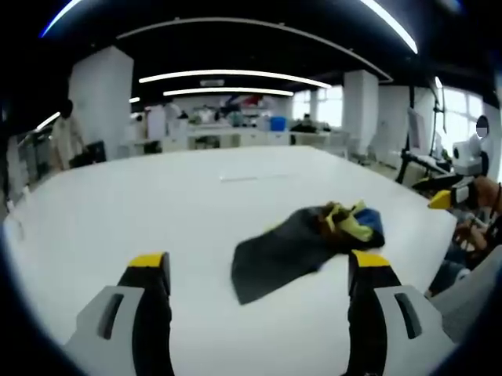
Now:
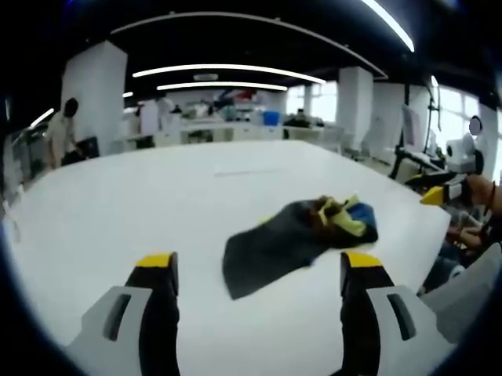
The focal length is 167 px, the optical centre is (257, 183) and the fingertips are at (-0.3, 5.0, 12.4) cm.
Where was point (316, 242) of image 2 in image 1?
[324, 248]
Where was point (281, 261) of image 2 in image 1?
[289, 267]
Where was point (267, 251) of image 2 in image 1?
[276, 258]
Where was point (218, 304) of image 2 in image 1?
[225, 308]
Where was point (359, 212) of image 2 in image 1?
[366, 218]
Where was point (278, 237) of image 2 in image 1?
[287, 244]
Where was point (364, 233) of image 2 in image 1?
[370, 238]
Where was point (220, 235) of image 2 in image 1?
[228, 241]
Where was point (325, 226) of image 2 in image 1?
[333, 232]
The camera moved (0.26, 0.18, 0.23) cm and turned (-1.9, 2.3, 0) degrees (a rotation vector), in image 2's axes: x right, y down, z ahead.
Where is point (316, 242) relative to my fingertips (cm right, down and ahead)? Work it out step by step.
In image 1: (324, 248)
Lens distortion: too large to triangulate
Depth ~ 25.0 cm
Right of the camera ~ 9.7 cm
Down from the camera ~ 9.7 cm
From the fingertips = (right, down, depth) - fingertips = (9.7, 9.7, 25.0) - (-0.3, 5.0, 12.4) = (10.0, 4.7, 12.6) cm
Between the fingers? no
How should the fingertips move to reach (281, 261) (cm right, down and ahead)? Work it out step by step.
In image 1: (289, 267)
Lens distortion: small
With the camera's turn undone = (289, 267) rotated by (1.9, -2.3, 0) degrees = (282, 260)
Disparity in x = 282 - 281 = 1 px, too small to triangulate
Depth ~ 22.5 cm
Right of the camera ~ 3.5 cm
Down from the camera ~ 11.5 cm
From the fingertips = (right, down, depth) - fingertips = (3.5, 11.5, 22.5) - (-0.3, 5.0, 12.4) = (3.8, 6.5, 10.1) cm
Between the fingers? no
